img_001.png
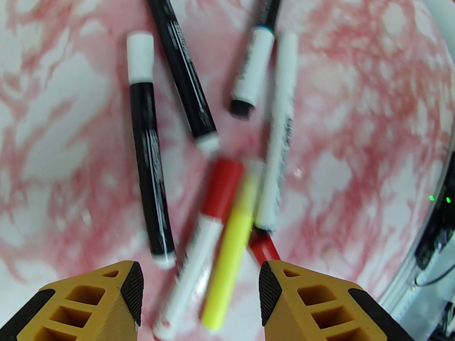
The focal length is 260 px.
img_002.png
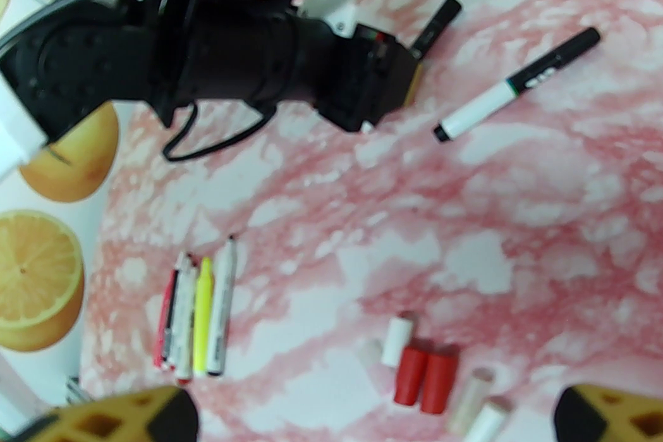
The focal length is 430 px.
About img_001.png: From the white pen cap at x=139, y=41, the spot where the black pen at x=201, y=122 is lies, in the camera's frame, 3.8 cm right, 5.0 cm down and 0.5 cm forward.
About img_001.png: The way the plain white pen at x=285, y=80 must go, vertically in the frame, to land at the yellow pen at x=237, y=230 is down.
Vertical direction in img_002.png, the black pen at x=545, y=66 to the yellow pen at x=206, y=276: down.
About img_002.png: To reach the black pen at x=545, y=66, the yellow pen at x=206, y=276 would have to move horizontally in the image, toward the right.
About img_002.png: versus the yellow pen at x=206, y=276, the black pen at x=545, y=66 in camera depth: closer
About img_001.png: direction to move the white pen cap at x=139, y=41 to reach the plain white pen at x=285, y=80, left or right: right
